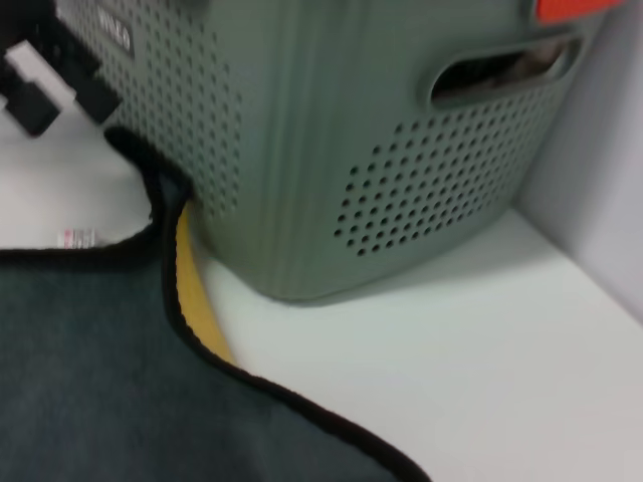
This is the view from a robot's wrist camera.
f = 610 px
> From the camera, how far is point (x=105, y=160)?
42.7 centimetres
> what is distance of point (x=300, y=96) to the camera
25.7 centimetres
> Find the depth of point (x=627, y=446).
32.2 centimetres
> Point (x=53, y=140) and point (x=568, y=43): which of them is farther from the lens?
point (x=53, y=140)
> How far away from the viewer does point (x=587, y=413) sit?
33.4 centimetres
> Does point (x=56, y=323) fall at a range of less than 23 centimetres from the camera?
no
